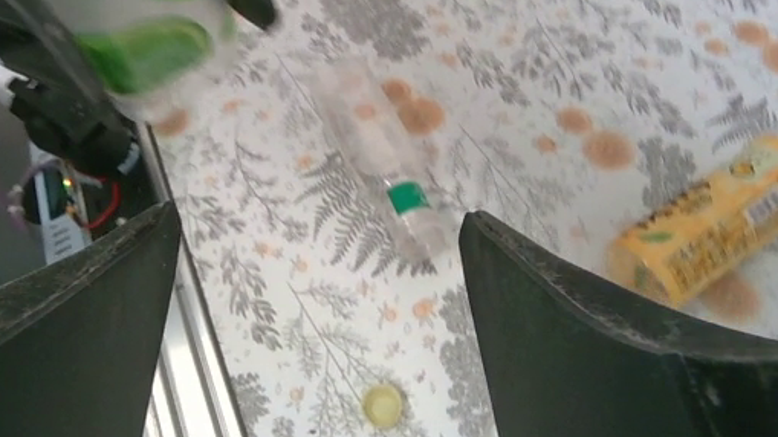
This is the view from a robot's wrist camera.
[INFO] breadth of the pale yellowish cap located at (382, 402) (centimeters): 3.3
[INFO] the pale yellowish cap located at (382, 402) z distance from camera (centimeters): 45.0
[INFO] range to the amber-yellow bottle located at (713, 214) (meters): 0.421
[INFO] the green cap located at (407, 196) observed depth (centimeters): 48.7
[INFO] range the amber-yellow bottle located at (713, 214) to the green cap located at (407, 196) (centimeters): 21.8
